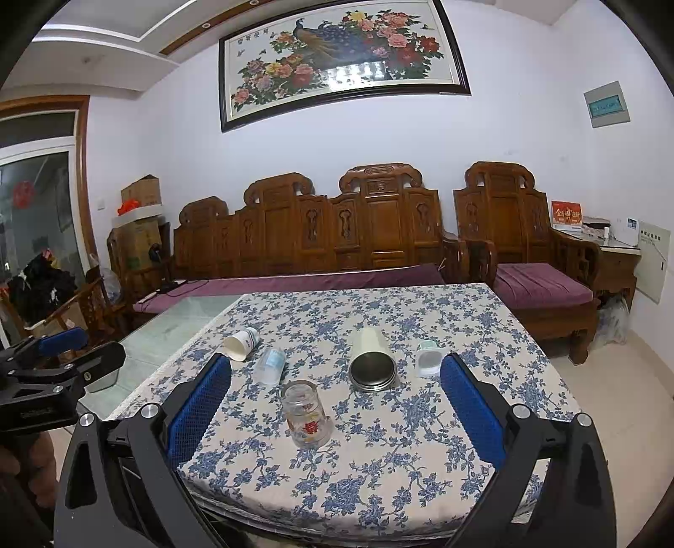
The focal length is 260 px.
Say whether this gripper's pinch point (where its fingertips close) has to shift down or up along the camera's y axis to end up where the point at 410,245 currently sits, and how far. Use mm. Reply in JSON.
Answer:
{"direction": "up", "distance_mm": 273}

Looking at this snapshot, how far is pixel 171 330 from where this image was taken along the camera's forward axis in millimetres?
815

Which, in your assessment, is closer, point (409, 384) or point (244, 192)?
point (409, 384)

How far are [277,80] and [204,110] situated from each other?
693 mm

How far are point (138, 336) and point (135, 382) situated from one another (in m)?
0.355

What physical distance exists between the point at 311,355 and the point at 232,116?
1.870 metres

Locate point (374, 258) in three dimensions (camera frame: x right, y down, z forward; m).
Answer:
(0.239, -0.160, 1.577)

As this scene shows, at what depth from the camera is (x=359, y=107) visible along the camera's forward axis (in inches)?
54.89

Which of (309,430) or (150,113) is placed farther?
(150,113)

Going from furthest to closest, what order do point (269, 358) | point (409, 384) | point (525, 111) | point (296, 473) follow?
point (525, 111), point (269, 358), point (409, 384), point (296, 473)

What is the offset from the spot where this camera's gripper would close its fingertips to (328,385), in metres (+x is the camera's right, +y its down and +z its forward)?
(-0.016, 0.169, 0.368)

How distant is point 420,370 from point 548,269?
4.227 ft

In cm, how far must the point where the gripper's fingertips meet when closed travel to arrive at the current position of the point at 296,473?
30.5

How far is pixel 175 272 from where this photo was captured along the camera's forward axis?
1.979m

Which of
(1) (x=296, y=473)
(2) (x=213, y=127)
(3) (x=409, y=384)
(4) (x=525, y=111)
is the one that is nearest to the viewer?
(1) (x=296, y=473)

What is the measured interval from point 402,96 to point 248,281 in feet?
5.231

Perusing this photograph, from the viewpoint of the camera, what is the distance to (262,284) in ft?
5.078

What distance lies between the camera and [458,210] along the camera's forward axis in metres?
1.436

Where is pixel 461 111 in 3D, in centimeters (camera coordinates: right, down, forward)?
(81.1, -111.0, 125.5)

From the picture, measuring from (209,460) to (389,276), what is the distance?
125.1cm

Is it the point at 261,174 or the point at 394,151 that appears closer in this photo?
the point at 394,151

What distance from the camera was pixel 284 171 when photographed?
5.385ft

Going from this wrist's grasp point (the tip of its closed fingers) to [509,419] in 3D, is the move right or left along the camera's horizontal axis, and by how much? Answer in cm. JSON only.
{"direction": "right", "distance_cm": 5.5}

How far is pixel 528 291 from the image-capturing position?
912 mm

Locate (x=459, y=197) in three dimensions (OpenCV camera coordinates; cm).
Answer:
(77.2, -54.2, 142.0)

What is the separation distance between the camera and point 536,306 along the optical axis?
0.864 meters

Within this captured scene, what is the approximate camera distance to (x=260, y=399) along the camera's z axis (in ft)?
1.545
